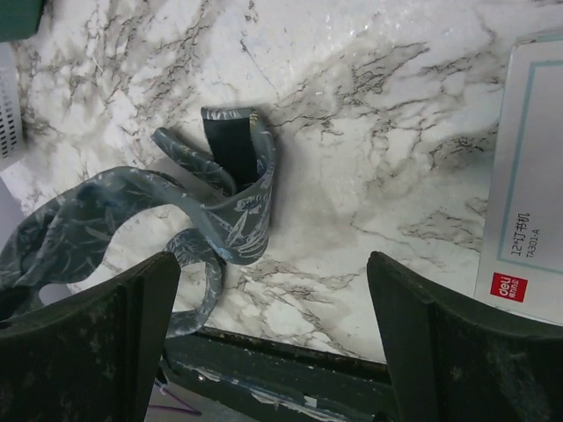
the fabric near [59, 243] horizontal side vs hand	left
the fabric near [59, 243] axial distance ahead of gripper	0.086 m
